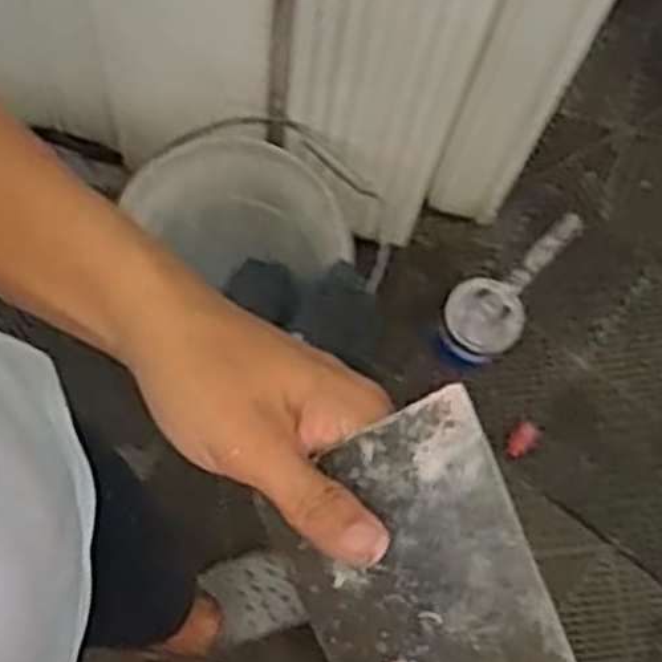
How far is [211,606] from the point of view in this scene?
135.4cm

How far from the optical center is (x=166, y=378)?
387 millimetres

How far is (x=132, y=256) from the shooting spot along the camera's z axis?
401 millimetres

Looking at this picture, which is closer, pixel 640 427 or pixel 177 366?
pixel 177 366

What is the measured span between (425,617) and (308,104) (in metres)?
1.003

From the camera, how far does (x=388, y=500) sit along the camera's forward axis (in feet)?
1.230

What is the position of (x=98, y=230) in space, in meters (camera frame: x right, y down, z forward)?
(-0.091, -0.039, 0.408)

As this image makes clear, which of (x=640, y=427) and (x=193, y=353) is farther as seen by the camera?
(x=640, y=427)

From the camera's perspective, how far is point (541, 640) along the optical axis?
1.203ft

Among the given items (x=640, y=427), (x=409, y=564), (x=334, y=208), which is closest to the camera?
(x=409, y=564)

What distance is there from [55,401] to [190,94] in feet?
2.504

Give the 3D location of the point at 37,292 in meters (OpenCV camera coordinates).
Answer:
(-0.120, -0.015, 0.418)

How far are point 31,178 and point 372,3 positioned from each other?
0.774 metres

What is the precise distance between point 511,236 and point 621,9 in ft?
1.521

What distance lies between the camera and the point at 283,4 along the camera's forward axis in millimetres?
1173

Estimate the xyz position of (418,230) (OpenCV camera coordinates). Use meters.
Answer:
(0.133, -0.150, 1.640)

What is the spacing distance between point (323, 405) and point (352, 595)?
3.09 inches

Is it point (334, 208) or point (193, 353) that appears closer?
point (193, 353)

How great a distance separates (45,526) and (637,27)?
158.8 cm

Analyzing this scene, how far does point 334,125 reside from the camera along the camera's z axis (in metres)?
1.330

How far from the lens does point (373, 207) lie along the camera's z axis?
132.7 centimetres

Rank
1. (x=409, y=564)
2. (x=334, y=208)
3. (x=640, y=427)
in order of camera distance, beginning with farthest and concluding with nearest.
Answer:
1. (x=640, y=427)
2. (x=334, y=208)
3. (x=409, y=564)

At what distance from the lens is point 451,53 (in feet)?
3.830
